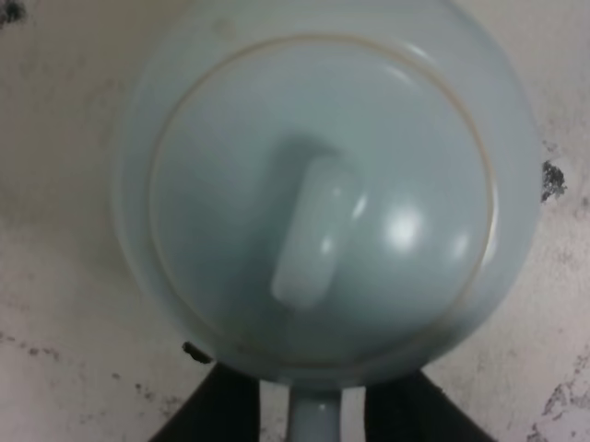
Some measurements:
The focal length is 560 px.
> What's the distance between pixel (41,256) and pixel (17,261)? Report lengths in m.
0.008 m
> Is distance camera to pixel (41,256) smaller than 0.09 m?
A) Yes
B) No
B
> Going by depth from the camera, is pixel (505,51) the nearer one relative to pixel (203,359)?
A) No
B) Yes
B
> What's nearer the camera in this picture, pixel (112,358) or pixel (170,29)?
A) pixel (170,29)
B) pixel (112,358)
A
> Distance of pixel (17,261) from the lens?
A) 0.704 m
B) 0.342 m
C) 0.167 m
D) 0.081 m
C
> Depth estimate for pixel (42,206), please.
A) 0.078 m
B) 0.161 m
B
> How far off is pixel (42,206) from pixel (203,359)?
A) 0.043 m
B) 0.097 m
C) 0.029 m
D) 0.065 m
D
